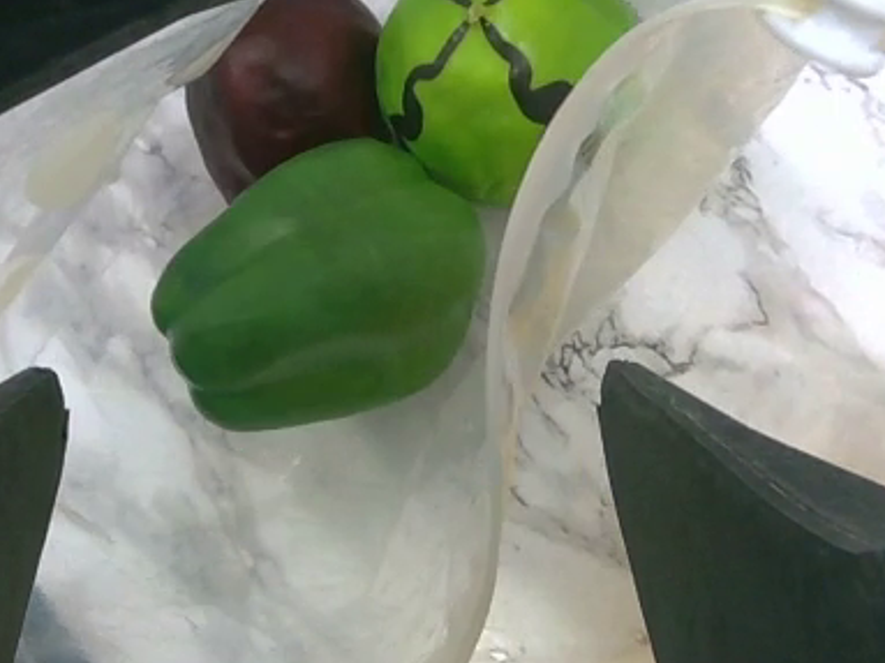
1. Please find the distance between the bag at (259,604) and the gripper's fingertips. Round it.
Roughly 20 cm.
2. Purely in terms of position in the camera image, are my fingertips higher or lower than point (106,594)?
In the camera image, the fingertips appear higher than point (106,594).
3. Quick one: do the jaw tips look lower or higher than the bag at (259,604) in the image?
In the image, the jaw tips appear higher than the bag at (259,604).
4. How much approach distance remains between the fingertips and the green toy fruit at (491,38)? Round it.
Estimated 12 cm.
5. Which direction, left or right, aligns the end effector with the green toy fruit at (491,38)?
Easy: right.
